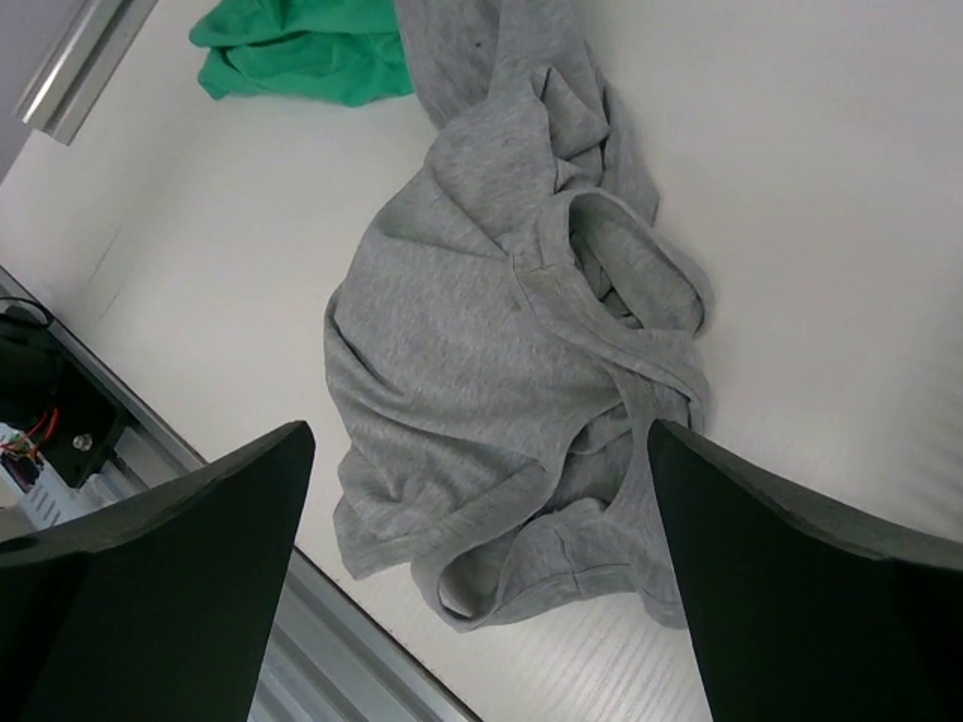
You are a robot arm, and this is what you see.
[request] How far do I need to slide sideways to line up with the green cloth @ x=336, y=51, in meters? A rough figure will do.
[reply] Left 0.10 meters.
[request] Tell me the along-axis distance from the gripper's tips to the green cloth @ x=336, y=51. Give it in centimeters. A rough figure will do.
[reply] 36 centimeters.
